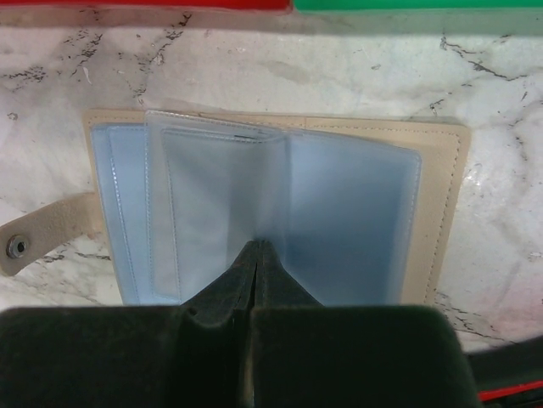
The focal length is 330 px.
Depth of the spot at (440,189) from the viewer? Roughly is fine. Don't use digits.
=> Thirteen centimetres
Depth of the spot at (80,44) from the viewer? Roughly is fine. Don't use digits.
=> Fourteen centimetres
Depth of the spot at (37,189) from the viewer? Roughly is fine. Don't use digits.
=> Eighteen centimetres
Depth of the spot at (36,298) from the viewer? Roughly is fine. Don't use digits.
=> Twenty-one centimetres
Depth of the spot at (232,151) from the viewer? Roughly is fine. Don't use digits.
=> Fourteen centimetres
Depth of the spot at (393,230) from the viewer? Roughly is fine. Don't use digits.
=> Fourteen centimetres
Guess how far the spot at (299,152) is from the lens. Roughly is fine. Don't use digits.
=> Thirteen centimetres
